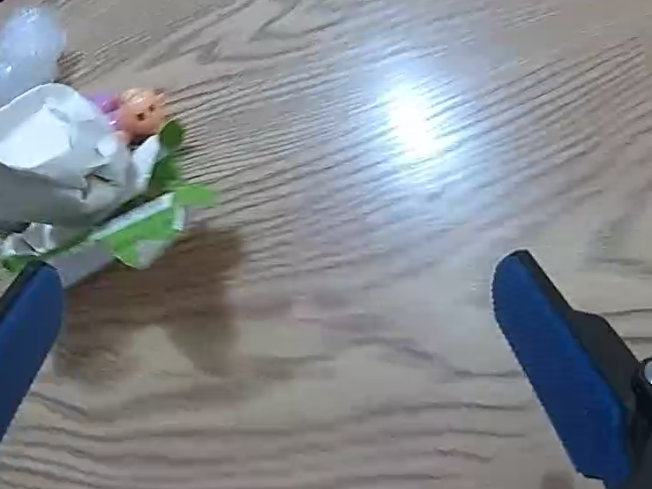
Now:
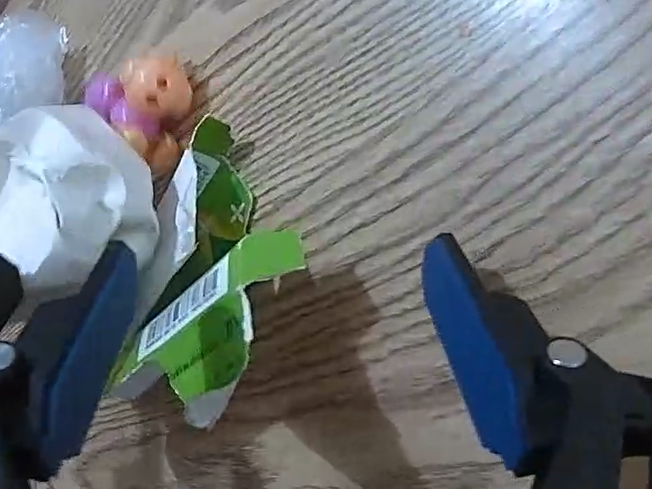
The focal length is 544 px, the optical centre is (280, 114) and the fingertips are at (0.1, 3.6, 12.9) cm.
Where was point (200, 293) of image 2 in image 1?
[149, 208]
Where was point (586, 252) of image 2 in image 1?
[375, 241]
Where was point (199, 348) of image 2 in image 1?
[142, 231]
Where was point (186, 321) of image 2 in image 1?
[136, 217]
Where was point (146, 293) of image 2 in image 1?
[107, 211]
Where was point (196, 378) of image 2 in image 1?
[143, 250]
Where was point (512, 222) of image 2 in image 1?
[339, 218]
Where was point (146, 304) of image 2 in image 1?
[106, 214]
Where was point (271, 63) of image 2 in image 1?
[223, 104]
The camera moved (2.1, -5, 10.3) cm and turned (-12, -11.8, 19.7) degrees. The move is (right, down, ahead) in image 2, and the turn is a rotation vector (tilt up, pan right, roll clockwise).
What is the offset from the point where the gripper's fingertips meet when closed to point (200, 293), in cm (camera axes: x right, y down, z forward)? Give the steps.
In image 1: (149, 208)
Lens distortion: small
Corrected for the turn = (149, 208) rotated by (12, 11.8, -19.7) degrees = (282, 112)
Parallax in y = 112 - 293 = -181 px
Pixels from centre = 112 - 114 = -2 px
Depth = (focal length * move down - pixels from centre * move ahead) / parallax = (544 * (-5) - (-2) * 10.3) / (-181) = (-2720 - (-20.6)) / (-181) = -2699.4 / (-181) = 14.9 cm
Right of the camera ~ -2.3 cm
Down from the camera ~ 5.2 cm
Offset = (right, down, depth) - fingertips = (-2.3, 5.2, 14.9) - (0.1, 3.6, 12.9) = (-2.4, 1.6, 2.0) cm
Between the fingers? no
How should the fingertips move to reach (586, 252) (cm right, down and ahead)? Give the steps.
In image 1: (375, 241)
Lens distortion: too large to triangulate
Depth ~ 11.3 cm
Right of the camera ~ 7.4 cm
Down from the camera ~ 3.3 cm
Offset = (right, down, depth) - fingertips = (7.4, 3.3, 11.3) - (0.1, 3.6, 12.9) = (7.3, -0.3, -1.6) cm
Between the fingers? no
